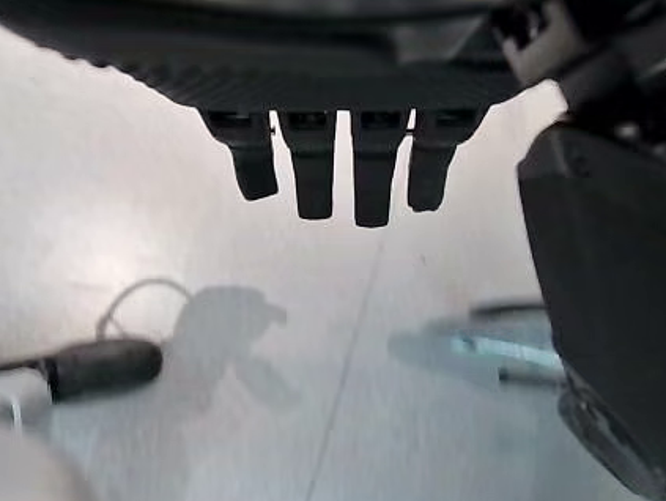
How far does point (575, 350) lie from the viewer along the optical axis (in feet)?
0.265

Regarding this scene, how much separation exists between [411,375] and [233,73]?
0.643 meters

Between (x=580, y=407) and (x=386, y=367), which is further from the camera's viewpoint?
(x=386, y=367)

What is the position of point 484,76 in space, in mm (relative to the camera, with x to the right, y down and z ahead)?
(23, -27, 73)

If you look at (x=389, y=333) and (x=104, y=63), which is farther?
(x=389, y=333)

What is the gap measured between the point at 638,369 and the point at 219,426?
0.573 metres

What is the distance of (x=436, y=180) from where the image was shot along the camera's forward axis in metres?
0.164

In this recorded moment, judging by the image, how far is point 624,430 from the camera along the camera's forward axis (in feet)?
0.255

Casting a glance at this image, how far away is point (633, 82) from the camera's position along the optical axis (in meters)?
0.057

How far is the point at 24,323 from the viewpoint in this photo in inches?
21.65

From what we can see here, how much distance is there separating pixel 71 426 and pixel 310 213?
466 mm

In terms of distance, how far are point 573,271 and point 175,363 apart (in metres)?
0.563

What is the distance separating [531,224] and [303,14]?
0.158 ft

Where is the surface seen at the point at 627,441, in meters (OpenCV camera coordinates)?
(0.051, 0.033, 0.078)

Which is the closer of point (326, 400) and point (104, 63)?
point (104, 63)

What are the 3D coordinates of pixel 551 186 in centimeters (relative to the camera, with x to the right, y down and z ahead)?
(3.2, -0.9, 6.8)

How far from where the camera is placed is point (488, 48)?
6.5 centimetres

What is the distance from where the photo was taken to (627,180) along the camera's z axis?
57 mm

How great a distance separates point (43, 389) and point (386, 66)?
58.7cm

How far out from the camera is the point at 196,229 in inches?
23.92

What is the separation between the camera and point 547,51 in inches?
2.36
